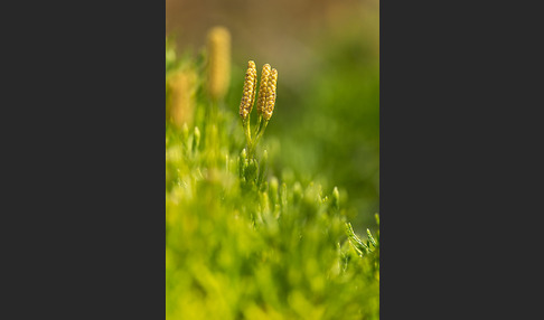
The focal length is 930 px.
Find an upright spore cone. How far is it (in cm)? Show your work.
Location: (218, 62)
Edge pixels: (217, 99), (219, 27)
Apparent size = √((219 - 217)² + (99 - 27)²) = 72 px
Physical size ≈ 2.4 cm
Depth = focal length · physical size / apparent size = 930 · 2.4 / 72 = 31.0 cm
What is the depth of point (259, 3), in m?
0.378
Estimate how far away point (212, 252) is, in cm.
29.7
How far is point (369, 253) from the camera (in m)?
0.322
